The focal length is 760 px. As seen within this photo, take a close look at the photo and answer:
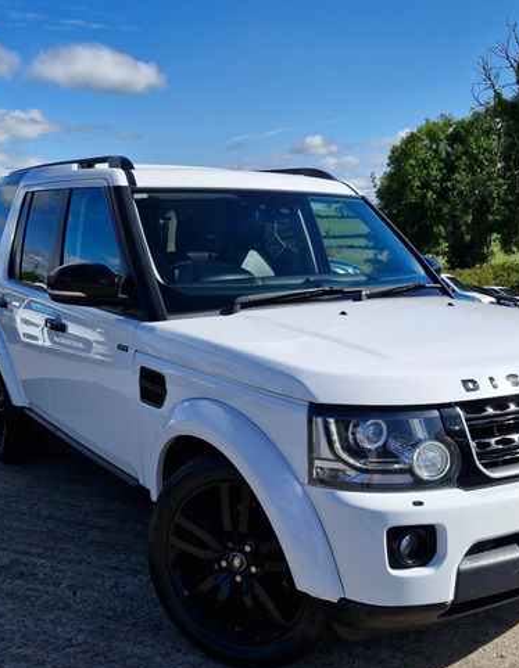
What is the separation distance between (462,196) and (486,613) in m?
55.3

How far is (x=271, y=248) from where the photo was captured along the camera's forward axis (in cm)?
381

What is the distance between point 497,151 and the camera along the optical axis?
32.6 metres

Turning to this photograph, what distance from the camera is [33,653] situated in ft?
10.2

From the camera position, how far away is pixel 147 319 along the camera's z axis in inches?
128

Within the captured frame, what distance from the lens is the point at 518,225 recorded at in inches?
1270

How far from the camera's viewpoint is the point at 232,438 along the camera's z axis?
2.62 metres

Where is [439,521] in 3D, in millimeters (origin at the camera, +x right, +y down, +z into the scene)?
(539, 564, 2240)

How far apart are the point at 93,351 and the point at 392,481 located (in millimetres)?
1894

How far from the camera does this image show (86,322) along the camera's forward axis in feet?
12.4

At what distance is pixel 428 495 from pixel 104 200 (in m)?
2.24

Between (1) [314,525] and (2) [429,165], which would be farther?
(2) [429,165]

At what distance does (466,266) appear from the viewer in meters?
55.0

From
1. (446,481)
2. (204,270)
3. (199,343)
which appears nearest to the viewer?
(446,481)

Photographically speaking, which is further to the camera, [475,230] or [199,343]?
[475,230]

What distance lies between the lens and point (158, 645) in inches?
122

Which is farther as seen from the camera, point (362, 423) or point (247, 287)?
point (247, 287)

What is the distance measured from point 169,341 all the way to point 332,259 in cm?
131

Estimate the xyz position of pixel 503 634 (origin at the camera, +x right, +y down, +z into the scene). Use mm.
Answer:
(1018, 1256, 3092)

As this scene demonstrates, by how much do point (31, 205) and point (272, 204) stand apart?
1.76 meters

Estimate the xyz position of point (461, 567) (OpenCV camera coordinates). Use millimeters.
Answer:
(618, 715, 2277)

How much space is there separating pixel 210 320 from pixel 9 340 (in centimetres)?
244

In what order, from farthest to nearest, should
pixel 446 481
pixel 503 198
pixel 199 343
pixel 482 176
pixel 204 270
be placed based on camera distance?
pixel 482 176, pixel 503 198, pixel 204 270, pixel 199 343, pixel 446 481
